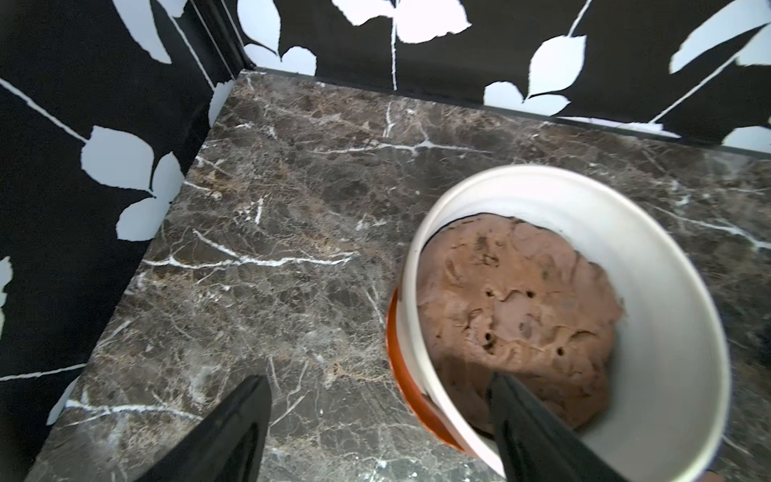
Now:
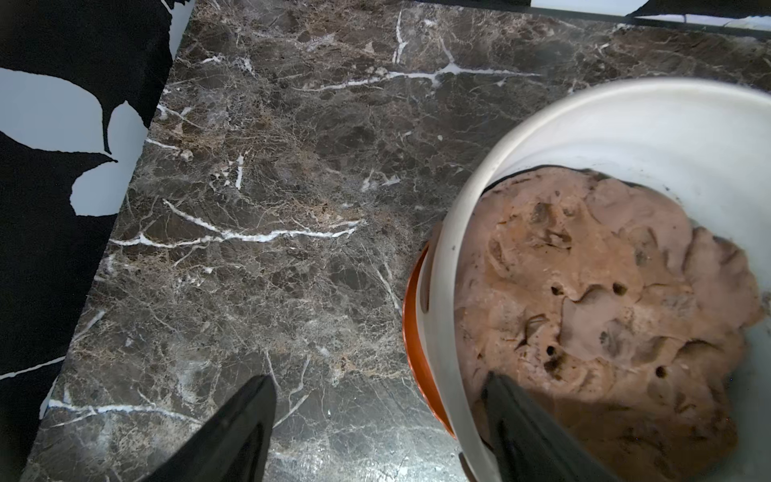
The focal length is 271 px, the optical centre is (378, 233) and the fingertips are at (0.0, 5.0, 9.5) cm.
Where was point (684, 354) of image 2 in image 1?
[574, 338]
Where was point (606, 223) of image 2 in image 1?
[522, 251]
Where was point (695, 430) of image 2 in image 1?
[582, 389]
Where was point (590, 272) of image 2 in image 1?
[511, 282]
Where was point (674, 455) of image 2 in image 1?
[570, 409]
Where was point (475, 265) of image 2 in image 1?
[435, 273]
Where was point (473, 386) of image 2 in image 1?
[434, 356]
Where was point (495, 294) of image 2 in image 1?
[448, 294]
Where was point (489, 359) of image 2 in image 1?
[445, 339]
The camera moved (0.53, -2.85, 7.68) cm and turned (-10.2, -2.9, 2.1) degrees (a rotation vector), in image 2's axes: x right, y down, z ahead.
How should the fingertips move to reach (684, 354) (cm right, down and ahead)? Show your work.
Same point in image 1: (574, 338)
Lens distortion: small
Corrected for the turn = (574, 338) rotated by (10.2, 2.9, -2.1) degrees = (588, 281)
Disparity in x = 588 - 684 = -96 px
Pixels from centre = 588 - 378 = 210 px
Depth = (focal length × move right - pixels from centre × move ahead) / disparity = (271 × 0.53 - 210 × 7.68) / (-96) = (143.63 - 1612.8) / (-96) = -1469.17 / (-96) = 15.3 cm
Right of the camera ≈ 17.3 cm
Down from the camera ≈ 6.4 cm
From the fingertips = (right, down, depth) - fingertips = (17.3, 6.4, 15.3) - (0.0, 5.0, 9.5) = (17.3, 1.4, 5.8) cm
Between the fingers? no
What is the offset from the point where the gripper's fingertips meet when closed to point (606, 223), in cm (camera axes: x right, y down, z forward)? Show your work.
Same point in image 1: (522, 251)
Lens distortion: small
Corrected for the turn = (522, 251) rotated by (10.2, 2.9, -2.1) degrees = (541, 197)
Disparity in x = 541 - 606 = -65 px
Pixels from centre = 541 - 378 = 163 px
Depth = (focal length × move right - pixels from centre × move ahead) / disparity = (271 × 0.53 - 163 × 7.68) / (-65) = (143.63 - 1251.84) / (-65) = -1108.21 / (-65) = 17.0 cm
Right of the camera = (x - centre x) × depth / focal length = (606 - 378) × 17.0 / 271 = 14.3 cm
Down from the camera = (y - centre y) × depth / focal length = (223 - 233) × 17.0 / 271 = -0.6 cm
From the fingertips = (right, down, depth) - fingertips = (14.3, -0.6, 17.0) - (0.0, 5.0, 9.5) = (14.3, -5.6, 7.5) cm
Between the fingers? no
